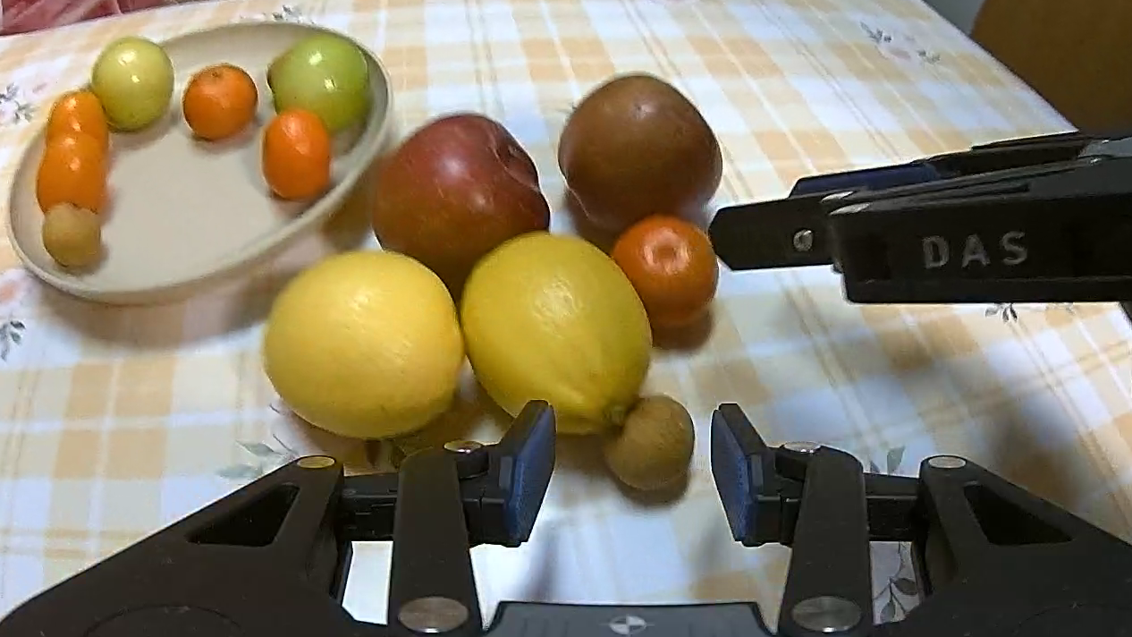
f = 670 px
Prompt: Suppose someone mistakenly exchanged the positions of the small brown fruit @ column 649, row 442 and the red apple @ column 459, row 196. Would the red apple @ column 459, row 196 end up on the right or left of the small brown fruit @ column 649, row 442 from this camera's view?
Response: right

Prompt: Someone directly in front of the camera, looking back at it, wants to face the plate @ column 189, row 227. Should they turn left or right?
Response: right

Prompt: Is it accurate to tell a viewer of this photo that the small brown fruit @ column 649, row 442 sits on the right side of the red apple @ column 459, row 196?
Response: yes

